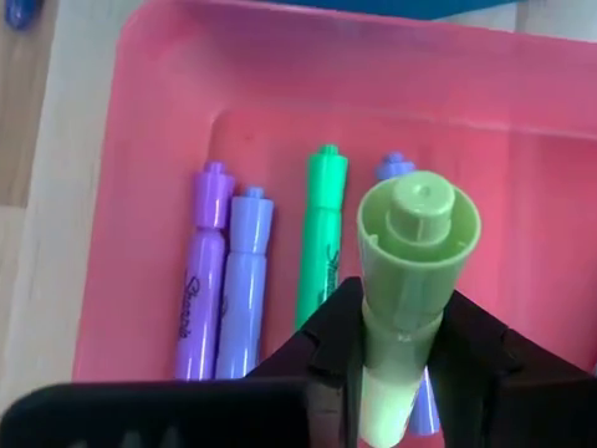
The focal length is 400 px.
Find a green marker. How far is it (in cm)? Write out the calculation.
Pixel: (326, 162)
Endpoints: (303, 236), (340, 239)
Size in pixels = √((340 − 303)² + (239 − 236)²) = 37 px
True size ≈ 1.6 cm
Distance = focal length × true size / size in pixels = 400 × 1.6 / 37 = 17.3 cm
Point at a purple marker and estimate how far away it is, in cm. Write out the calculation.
Pixel: (198, 330)
Endpoints: (186, 269), (222, 273)
Size in pixels = √((222 − 186)² + (273 − 269)²) = 36 px
True size ≈ 1.5 cm
Distance = focal length × true size / size in pixels = 400 × 1.5 / 36 = 16.7 cm
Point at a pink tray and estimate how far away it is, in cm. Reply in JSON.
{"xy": [575, 130], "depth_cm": 19.2}
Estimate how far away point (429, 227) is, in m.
0.061
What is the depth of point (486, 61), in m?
0.142
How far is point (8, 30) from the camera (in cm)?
18.9
